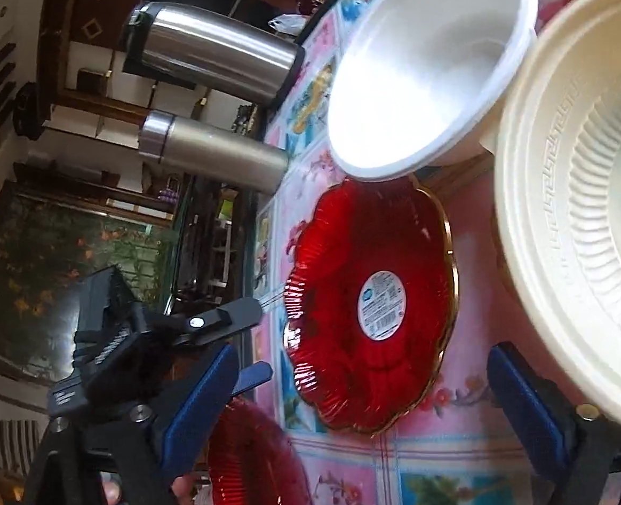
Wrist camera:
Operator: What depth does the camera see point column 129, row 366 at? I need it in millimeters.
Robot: I'd say 154 mm.
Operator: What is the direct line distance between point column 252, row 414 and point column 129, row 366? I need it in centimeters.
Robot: Roughly 12.3 cm in a straight line.
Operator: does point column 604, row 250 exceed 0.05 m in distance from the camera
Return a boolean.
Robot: True
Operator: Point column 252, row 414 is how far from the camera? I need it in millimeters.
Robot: Roughly 242 mm from the viewpoint.
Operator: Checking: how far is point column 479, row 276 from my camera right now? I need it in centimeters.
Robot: Somewhere near 14.0 cm.
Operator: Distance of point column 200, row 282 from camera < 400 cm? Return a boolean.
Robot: True
